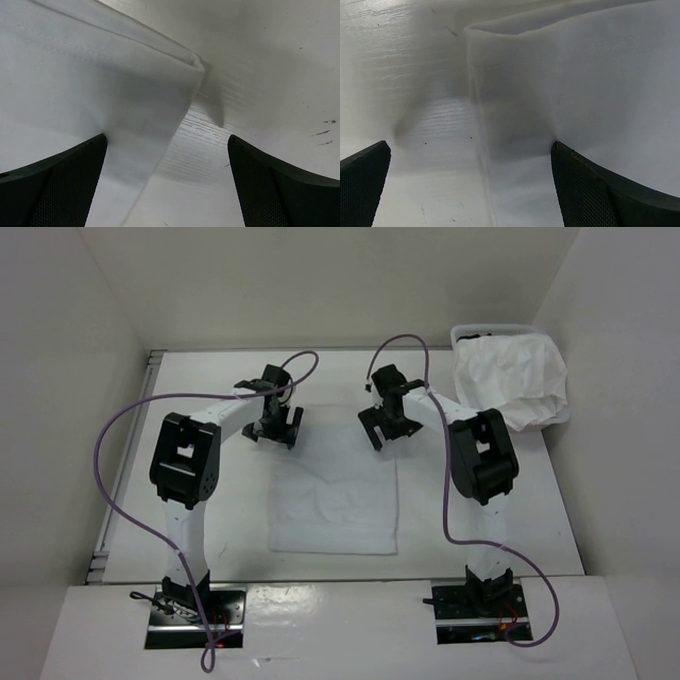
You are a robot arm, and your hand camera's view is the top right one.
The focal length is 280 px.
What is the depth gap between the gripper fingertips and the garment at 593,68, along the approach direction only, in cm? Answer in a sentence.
The approach-axis offset between the TCP and the garment at 593,68 is 1.5 cm.
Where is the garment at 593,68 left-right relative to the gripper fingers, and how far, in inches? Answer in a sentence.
The side-to-side move that centers the gripper on the garment at 593,68 is 2.3 in to the right.
